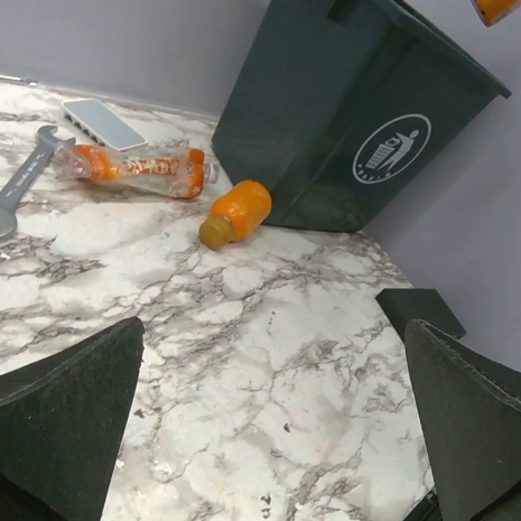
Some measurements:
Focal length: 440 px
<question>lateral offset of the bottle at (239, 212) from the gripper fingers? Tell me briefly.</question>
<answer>Around 65 mm to the left.</answer>
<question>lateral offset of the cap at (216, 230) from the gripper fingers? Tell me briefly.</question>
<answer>Around 91 mm to the left.</answer>
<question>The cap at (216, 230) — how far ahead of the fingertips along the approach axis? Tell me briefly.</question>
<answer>Roughly 321 mm.</answer>
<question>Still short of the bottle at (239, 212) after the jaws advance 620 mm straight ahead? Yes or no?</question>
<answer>No.</answer>
